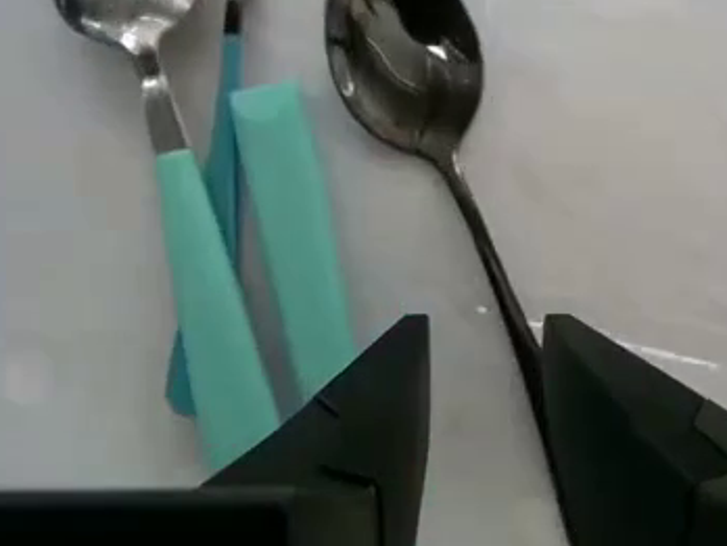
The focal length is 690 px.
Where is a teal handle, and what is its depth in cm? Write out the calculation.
Position in the image: (228, 385)
Edges: (177, 313), (240, 299)
Size in the image = √((240 − 177)² + (313 − 299)²) = 65 px
Real size ≈ 1.5 cm
Distance = focal length × real size / size in the image = 690 × 1.5 / 65 = 15.9 cm
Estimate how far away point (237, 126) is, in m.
0.170
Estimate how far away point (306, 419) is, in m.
0.069
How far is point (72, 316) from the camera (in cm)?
17.4
